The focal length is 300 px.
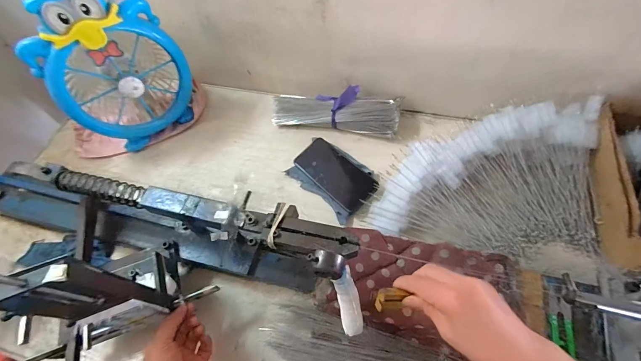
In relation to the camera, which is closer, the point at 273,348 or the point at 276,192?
the point at 273,348

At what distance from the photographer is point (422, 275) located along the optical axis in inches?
12.87

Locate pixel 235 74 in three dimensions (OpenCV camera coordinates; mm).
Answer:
(-193, -241, 691)

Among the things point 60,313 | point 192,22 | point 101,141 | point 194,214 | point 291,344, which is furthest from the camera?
point 101,141

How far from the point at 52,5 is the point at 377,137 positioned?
55.4 cm

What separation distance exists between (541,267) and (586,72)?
1.119 feet

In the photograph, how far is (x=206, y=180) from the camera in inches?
24.24

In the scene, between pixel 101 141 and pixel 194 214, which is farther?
pixel 101 141

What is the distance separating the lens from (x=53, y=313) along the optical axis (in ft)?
0.973

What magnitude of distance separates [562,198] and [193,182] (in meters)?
0.667

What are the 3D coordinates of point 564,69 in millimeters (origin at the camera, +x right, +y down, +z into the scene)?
(426, -194, 529)

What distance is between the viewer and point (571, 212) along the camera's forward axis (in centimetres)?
49.2

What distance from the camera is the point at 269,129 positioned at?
0.663 meters

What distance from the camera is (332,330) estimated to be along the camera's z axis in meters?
0.442

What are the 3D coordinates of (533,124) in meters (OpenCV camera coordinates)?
(0.363, -0.095, 0.517)

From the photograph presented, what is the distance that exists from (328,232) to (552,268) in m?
0.386

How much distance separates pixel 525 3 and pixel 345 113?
0.325m

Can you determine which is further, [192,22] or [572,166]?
[192,22]

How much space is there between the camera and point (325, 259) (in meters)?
0.343

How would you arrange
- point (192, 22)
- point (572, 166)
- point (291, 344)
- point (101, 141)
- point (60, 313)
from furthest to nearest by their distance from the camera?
point (101, 141)
point (192, 22)
point (572, 166)
point (291, 344)
point (60, 313)

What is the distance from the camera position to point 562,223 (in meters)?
0.492

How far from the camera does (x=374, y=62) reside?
601mm

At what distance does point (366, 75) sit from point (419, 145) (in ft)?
0.684
